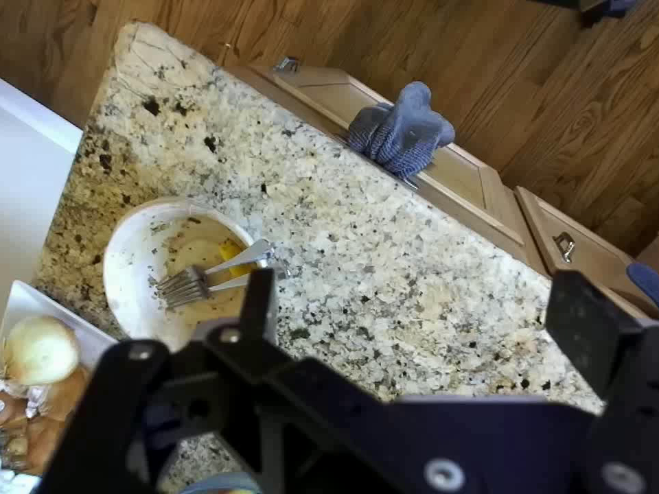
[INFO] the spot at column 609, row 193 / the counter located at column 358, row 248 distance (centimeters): 106.5
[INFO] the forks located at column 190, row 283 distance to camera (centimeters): 59.1
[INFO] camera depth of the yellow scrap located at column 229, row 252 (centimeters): 57.4
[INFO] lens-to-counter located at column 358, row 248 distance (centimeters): 55.5
